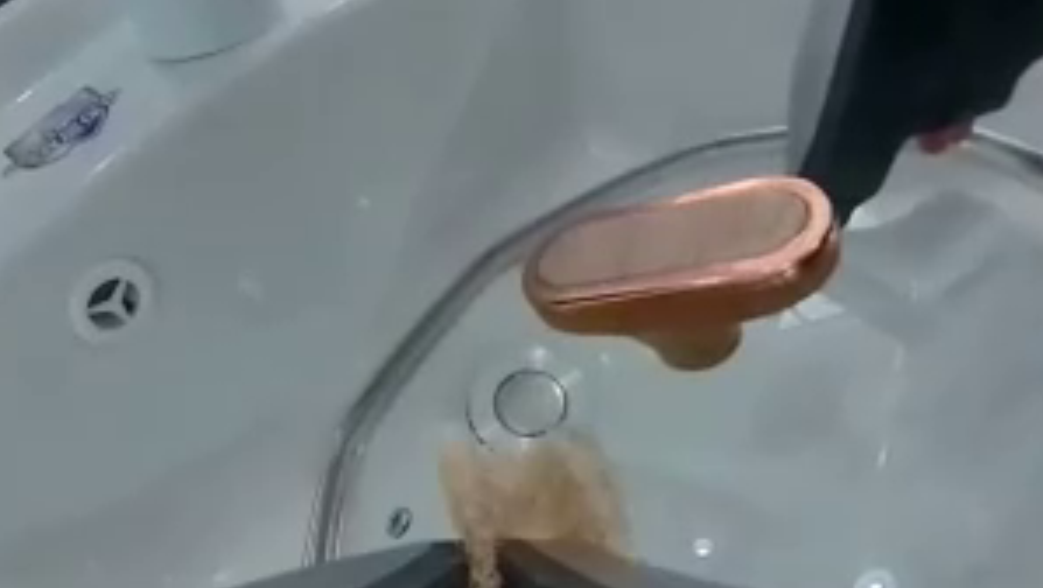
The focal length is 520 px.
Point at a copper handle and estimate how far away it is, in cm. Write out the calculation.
Location: (684, 260)
Edge pixels: (540, 316), (838, 241)
Apparent size = √((838 − 540)² + (316 − 241)²) = 307 px
True size ≈ 6.8 cm
Distance from the camera = focal length × true size ÷ apparent size = 520 × 6.8 ÷ 307 = 11.5 cm
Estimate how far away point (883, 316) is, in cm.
23.8
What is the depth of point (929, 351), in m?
0.221
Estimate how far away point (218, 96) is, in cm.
15.2
